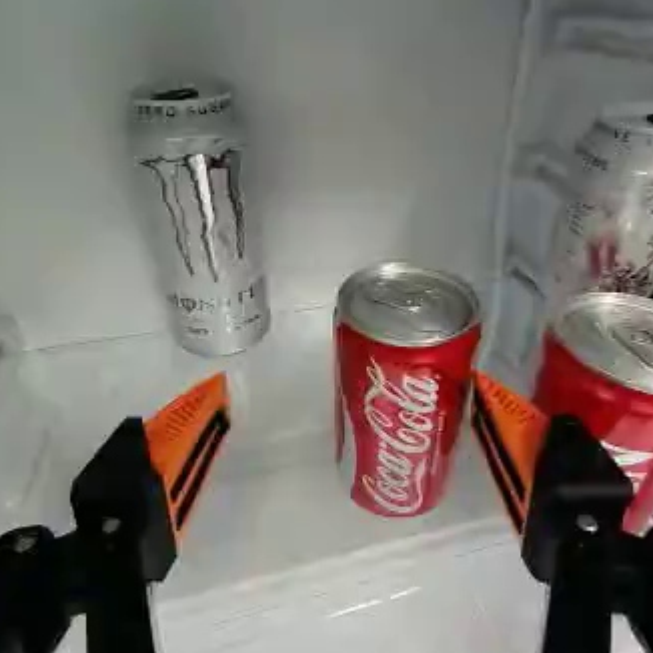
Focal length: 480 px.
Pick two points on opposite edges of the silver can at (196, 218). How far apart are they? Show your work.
Physical size ≈ 5.7 cm
Edge pixels: (147, 226), (250, 211)
Size in pixels = √((250 − 147)² + (226 − 211)²) = 104 px
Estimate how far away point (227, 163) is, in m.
0.249
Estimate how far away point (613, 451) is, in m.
0.158
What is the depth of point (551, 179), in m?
0.332
